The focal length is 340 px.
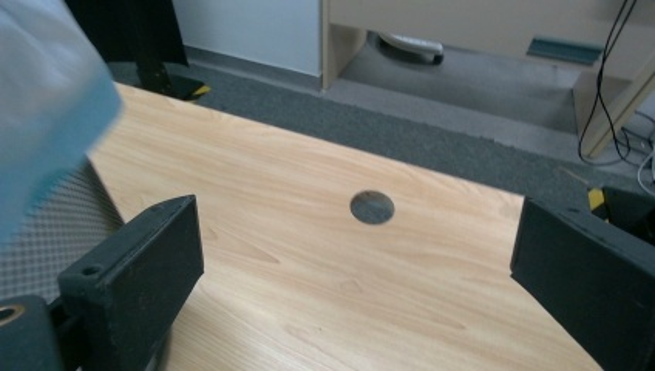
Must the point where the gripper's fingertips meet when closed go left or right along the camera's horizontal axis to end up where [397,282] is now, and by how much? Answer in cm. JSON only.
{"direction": "right", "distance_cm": 5.7}

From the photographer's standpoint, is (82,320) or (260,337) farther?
(260,337)

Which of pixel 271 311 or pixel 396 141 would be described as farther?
pixel 396 141

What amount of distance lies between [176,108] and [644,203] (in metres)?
1.45

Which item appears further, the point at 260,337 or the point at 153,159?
the point at 153,159

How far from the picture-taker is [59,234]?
169 mm

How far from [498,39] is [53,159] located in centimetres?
140.9

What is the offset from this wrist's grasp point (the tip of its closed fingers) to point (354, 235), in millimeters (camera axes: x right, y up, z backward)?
(20, -46, -237)

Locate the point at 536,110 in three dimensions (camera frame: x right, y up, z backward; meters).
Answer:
(0.981, 0.349, -1.559)

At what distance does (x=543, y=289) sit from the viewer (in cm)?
8.3

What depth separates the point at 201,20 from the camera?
1683 mm

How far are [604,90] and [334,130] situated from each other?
1014 millimetres

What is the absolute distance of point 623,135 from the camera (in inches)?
56.66

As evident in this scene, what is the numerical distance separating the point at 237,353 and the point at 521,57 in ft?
4.51

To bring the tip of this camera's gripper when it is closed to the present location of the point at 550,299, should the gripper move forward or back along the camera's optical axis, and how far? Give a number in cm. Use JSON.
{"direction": "back", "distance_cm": 3.1}

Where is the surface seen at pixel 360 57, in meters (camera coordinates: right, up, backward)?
(0.190, 0.715, -1.887)

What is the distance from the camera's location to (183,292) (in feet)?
0.28

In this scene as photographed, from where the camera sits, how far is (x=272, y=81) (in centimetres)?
171.2

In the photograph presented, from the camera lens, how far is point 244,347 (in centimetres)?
27.4

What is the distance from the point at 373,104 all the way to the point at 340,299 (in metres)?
1.38

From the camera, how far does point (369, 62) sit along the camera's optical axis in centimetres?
185.1

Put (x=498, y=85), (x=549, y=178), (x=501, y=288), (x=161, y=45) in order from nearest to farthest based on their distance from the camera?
(x=501, y=288)
(x=549, y=178)
(x=161, y=45)
(x=498, y=85)

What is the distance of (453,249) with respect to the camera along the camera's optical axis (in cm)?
34.0

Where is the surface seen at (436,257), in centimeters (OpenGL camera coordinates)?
(10.9, -7.2, -33.3)

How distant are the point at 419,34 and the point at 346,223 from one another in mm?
1197

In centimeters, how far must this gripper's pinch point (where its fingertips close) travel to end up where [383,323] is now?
21.2

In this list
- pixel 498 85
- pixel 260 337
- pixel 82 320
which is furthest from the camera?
pixel 498 85
